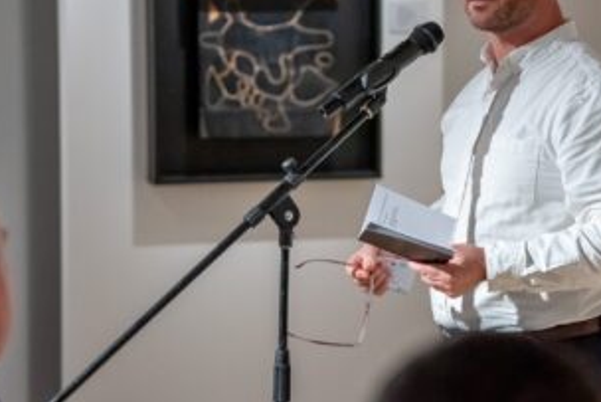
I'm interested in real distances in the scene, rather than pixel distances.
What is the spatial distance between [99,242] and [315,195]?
2.01 ft

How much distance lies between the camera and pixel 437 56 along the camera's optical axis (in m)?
3.71

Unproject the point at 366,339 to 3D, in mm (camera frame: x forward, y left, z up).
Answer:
(3818, -192, -400)

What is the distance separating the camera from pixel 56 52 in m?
3.89

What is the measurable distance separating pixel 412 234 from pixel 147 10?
1565 mm

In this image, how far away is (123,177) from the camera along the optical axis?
12.0ft

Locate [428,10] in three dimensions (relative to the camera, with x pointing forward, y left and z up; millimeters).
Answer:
(3714, -361, 539)

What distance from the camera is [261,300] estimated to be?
3.77 m

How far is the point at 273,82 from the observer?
3644 mm

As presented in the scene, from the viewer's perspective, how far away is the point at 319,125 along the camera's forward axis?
12.1 ft

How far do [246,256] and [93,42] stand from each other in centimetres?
73

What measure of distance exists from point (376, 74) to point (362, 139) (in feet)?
4.19

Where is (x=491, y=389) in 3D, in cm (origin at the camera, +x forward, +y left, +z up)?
(77, -11, -11)

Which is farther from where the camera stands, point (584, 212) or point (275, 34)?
point (275, 34)

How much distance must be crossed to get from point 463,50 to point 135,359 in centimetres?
135

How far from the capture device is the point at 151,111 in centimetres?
364

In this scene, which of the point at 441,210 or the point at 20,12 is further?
the point at 20,12

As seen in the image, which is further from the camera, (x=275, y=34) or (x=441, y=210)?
(x=275, y=34)

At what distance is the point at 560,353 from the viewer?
839mm

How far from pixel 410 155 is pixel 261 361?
72 centimetres

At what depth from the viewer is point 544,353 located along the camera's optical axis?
0.80 m
